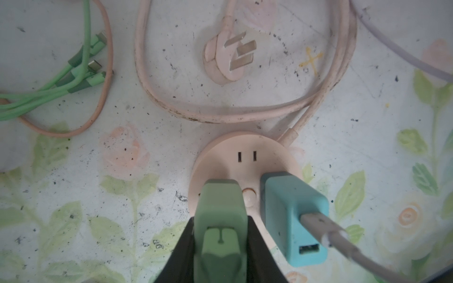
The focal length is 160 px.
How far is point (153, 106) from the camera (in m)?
0.147
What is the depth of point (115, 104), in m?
0.145
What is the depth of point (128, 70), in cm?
14.3
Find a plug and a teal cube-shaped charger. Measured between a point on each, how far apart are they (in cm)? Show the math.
Plug: pixel (227, 55), depth ≈ 12.2 cm
Teal cube-shaped charger: pixel (290, 198), depth ≈ 9.3 cm
Gap in the image plane ≈ 9.9 cm
Depth gap = 12.2 - 9.3 = 2.9 cm
Distance = sqrt(gap in the image plane^2 + depth gap^2) = sqrt(9.9^2 + 2.9^2) = 10.3 cm
